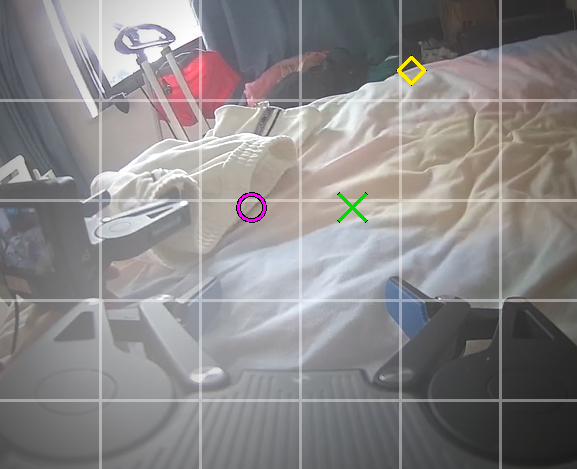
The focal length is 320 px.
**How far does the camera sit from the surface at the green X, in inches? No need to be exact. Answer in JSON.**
{"estimate_in": 13}

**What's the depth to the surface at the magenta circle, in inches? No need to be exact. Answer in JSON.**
{"estimate_in": 15}

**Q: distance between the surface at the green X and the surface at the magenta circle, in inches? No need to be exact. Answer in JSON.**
{"estimate_in": 5}

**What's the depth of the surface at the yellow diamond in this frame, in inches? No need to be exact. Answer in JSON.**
{"estimate_in": 22}

